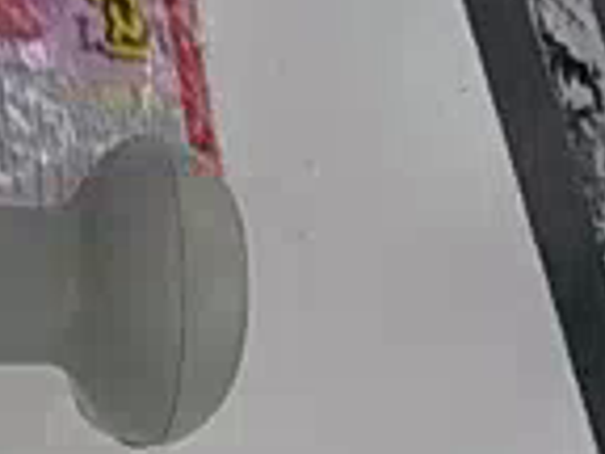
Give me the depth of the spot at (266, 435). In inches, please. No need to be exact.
16 inches, roughly.
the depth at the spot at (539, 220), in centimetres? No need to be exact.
224 centimetres.
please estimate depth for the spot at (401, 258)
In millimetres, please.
Depth: 520 millimetres.
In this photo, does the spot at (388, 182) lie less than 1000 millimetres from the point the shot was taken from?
Yes
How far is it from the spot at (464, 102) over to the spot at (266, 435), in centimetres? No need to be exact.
About 30 centimetres, straight-line.
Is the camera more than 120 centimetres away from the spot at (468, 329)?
No
